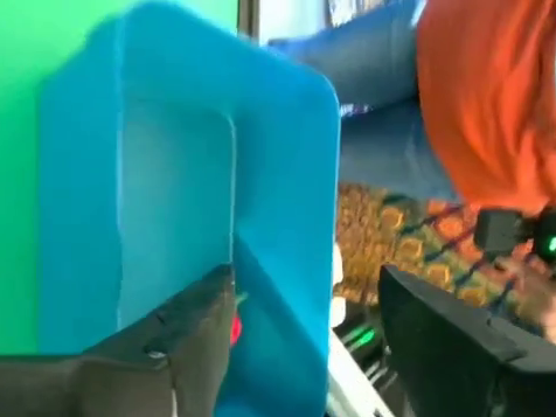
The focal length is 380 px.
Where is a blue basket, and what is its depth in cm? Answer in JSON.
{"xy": [189, 123], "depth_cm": 20.2}
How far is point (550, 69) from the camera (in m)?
0.511
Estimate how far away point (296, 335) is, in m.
0.202
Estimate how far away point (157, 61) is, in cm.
14.8
